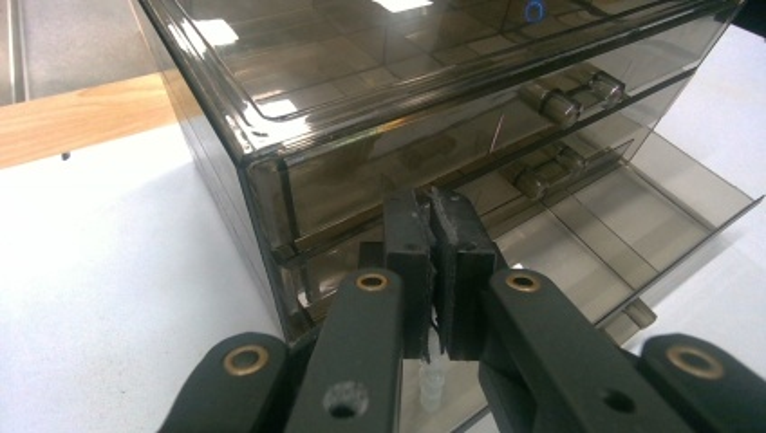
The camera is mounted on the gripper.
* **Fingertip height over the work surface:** 7.4 centimeters
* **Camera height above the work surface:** 16.1 centimeters
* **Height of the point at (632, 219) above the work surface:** 0.0 centimeters
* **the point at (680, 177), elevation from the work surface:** 1.8 centimeters
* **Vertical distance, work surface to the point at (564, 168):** 5.2 centimeters
